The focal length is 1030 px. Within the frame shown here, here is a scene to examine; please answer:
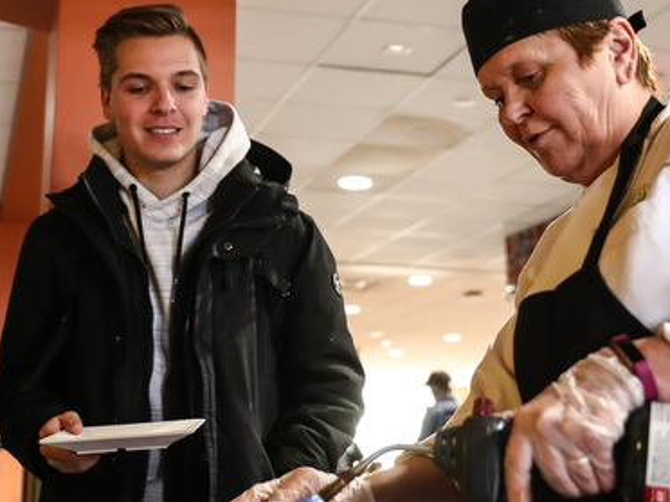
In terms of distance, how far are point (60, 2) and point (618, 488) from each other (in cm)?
257

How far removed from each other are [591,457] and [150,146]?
1137mm

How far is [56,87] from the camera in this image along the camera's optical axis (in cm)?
304

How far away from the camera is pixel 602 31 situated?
1459 mm

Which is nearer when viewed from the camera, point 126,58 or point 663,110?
point 663,110

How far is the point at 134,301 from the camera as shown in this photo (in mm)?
1775

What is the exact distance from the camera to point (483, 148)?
6615mm

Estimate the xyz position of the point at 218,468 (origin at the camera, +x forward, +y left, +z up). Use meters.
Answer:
(1.68, 0.19, -0.36)

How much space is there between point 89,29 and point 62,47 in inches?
4.2

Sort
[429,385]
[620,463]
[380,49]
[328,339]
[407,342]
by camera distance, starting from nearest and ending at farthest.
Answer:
[620,463], [328,339], [380,49], [429,385], [407,342]

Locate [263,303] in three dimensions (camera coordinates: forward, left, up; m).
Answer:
(1.86, 0.13, -0.09)

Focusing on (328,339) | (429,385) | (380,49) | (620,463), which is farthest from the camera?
(429,385)

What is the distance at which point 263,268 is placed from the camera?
72.6 inches

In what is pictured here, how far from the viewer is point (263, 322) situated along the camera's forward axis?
1.85 metres

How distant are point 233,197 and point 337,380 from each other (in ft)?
1.24

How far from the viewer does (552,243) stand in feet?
5.04

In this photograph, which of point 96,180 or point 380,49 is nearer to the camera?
point 96,180

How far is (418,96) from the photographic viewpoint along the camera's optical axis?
5708 millimetres

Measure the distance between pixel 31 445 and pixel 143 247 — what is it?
0.41 metres

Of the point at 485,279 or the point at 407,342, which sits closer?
the point at 485,279

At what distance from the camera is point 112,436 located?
138 cm

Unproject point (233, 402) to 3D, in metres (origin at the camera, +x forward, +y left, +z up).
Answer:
(1.71, 0.17, -0.25)

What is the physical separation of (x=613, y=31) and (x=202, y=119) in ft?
2.85
